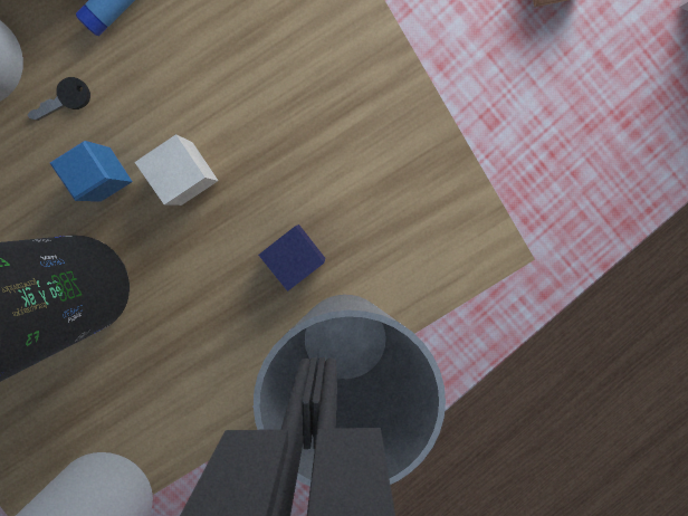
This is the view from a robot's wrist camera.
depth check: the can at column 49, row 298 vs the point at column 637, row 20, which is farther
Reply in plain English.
I think the point at column 637, row 20.
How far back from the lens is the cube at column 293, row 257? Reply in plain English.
Depth: 266 mm.
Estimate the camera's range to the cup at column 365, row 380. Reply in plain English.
The camera is 292 mm from the cup at column 365, row 380.
